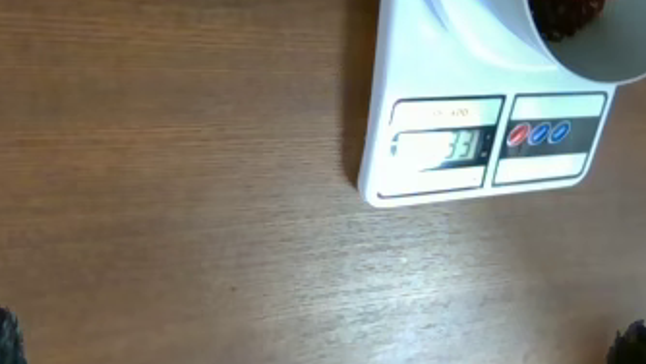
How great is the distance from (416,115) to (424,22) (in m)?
0.046

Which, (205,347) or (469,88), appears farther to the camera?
(205,347)

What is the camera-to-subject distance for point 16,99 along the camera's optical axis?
0.254 m

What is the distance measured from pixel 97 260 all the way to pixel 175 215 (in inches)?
1.58

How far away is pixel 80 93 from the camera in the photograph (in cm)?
26.4

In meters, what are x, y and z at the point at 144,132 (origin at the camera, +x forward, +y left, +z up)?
(0.280, 0.080, 0.022)

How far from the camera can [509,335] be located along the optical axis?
428mm

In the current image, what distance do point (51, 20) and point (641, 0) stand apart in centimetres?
26.6

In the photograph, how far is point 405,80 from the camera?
0.974 ft

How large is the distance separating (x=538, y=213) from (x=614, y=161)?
0.211 ft

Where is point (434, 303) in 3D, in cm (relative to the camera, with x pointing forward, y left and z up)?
(39.0, -6.8, -7.3)

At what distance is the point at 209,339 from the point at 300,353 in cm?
5.6

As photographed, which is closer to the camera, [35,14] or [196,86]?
[35,14]

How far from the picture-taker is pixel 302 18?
11.39 inches

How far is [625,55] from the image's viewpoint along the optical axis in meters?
0.280

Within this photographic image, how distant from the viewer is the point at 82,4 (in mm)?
250

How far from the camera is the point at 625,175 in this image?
41.8 cm

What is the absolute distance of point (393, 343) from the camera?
15.28 inches

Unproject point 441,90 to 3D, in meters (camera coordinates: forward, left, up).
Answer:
(0.308, -0.059, 0.046)

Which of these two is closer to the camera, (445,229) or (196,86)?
(196,86)

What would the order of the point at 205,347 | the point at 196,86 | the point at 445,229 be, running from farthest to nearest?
the point at 445,229
the point at 205,347
the point at 196,86

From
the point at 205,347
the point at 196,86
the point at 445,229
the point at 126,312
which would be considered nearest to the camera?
the point at 196,86

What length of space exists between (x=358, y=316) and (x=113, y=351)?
135 mm
